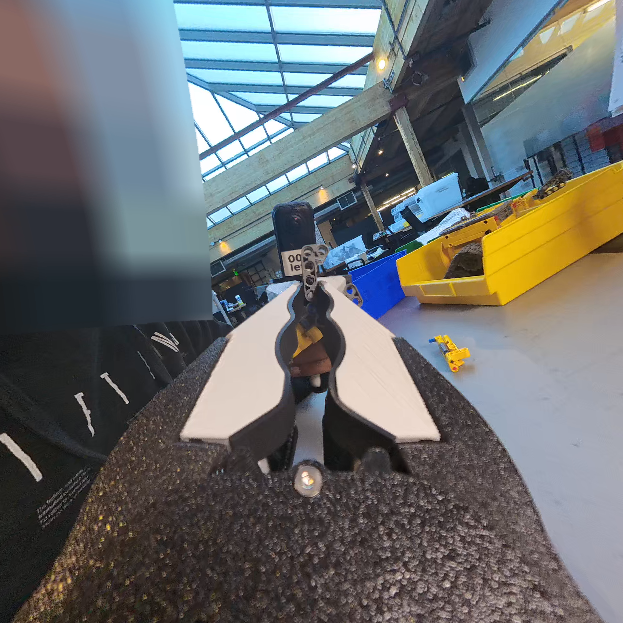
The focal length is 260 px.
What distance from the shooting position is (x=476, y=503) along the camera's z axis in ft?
0.170

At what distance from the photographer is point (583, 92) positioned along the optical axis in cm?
339.2

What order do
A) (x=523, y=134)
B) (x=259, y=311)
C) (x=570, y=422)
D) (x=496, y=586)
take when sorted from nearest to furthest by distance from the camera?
1. (x=496, y=586)
2. (x=259, y=311)
3. (x=570, y=422)
4. (x=523, y=134)

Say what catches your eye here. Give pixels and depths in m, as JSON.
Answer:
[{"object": "small yellow assembly", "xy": [450, 352], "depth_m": 0.285}]

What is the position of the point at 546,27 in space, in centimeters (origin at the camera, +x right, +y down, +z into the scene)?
(317.4, -384.1, 353.4)

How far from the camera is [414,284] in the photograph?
1.643 ft

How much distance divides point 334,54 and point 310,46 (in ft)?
1.587

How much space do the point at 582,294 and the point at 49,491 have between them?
514 millimetres

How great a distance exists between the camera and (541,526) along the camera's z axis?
5.0 centimetres

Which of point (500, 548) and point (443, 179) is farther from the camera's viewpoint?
point (443, 179)

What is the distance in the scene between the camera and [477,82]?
15.406 feet

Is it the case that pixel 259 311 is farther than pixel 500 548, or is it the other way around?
pixel 259 311

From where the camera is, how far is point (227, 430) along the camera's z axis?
0.064 meters

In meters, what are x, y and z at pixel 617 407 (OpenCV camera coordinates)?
(0.193, 0.061, 0.165)

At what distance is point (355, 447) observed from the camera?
0.073 meters

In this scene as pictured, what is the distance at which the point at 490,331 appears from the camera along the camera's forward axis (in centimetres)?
31.6

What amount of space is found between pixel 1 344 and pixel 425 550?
0.289 meters

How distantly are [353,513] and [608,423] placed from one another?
0.208 meters
